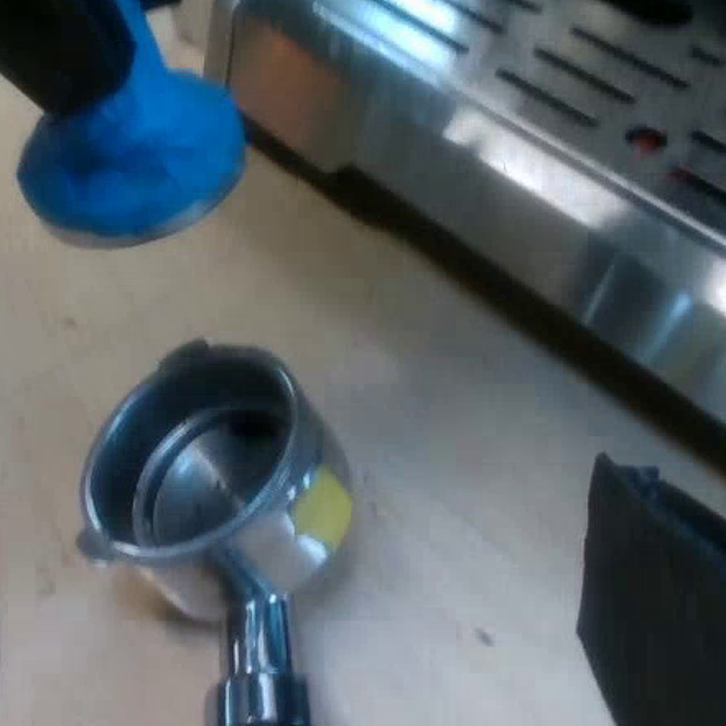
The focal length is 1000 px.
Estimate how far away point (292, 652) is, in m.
0.240
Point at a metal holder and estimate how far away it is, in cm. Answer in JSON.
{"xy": [214, 483], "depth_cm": 24.5}
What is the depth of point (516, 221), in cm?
27.8
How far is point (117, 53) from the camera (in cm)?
18.6
